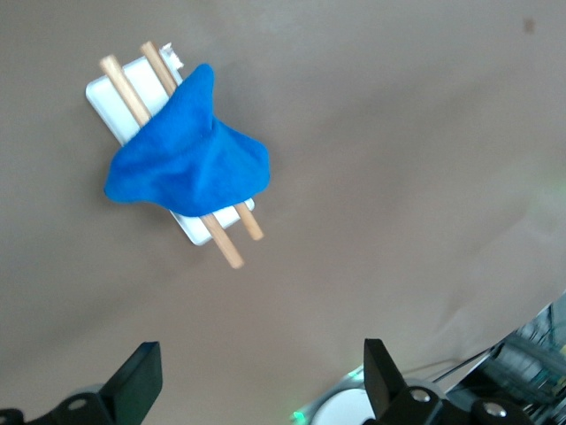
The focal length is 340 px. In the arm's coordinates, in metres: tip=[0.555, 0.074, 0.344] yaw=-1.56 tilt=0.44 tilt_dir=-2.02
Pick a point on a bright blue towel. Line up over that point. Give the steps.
Bright blue towel: at (187, 164)
Spot straight below the gripper: (179, 198)
Offset right in the image ≈ -0.002 m
Offset up in the image ≈ 0.064 m
Image right, in the arm's axes = (cos(yaw), sin(yaw)) = (cos(-1.56), sin(-1.56)) = (0.011, -1.000)
Image up, in the arm's axes = (-sin(yaw), cos(yaw)) = (1.000, 0.011)
Move = offset right * image right + offset up * image up = -0.002 * (0.011, -1.000) + 0.064 * (1.000, 0.011) = (0.064, 0.003) m
New position = tip + move = (0.555, 0.074) + (0.064, 0.003) = (0.619, 0.077) m
Length of the move = sqrt(0.064^2 + 0.003^2) = 0.064 m
Lined up to begin with (within 0.02 m)? 0.064 >= 0.02, so no
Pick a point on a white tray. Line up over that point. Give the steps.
White tray: at (103, 96)
Spot straight below the gripper: (179, 198)
Offset right in the image ≈ -0.077 m
Offset up in the image ≈ 0.133 m
Image right, in the arm's axes = (cos(yaw), sin(yaw)) = (cos(-1.56), sin(-1.56)) = (0.011, -1.000)
Image up, in the arm's axes = (-sin(yaw), cos(yaw)) = (1.000, 0.011)
Move = offset right * image right + offset up * image up = -0.077 * (0.011, -1.000) + 0.133 * (1.000, 0.011) = (0.132, 0.078) m
New position = tip + move = (0.555, 0.074) + (0.132, 0.078) = (0.687, 0.152) m
Length of the move = sqrt(0.132^2 + 0.078^2) = 0.153 m
Lined up to begin with (within 0.02 m)? 0.153 >= 0.02, so no
